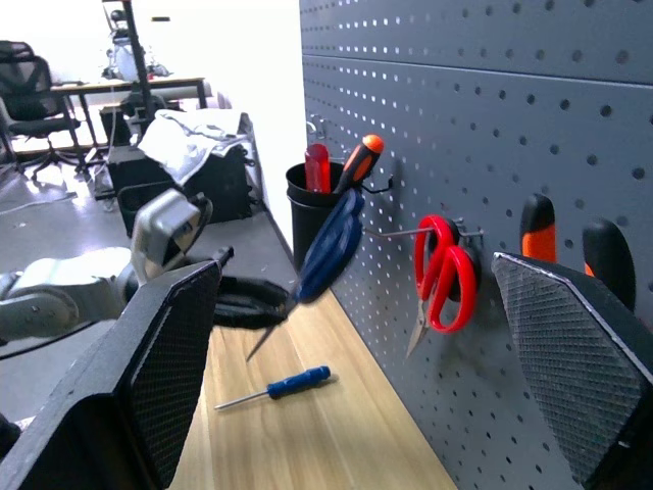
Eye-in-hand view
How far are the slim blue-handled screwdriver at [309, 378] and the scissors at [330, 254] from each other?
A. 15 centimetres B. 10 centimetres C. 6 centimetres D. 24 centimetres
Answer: D.
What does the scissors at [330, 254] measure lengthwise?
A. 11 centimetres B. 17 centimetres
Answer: A.
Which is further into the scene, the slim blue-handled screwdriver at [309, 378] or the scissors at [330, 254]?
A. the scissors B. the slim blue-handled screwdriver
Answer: B.
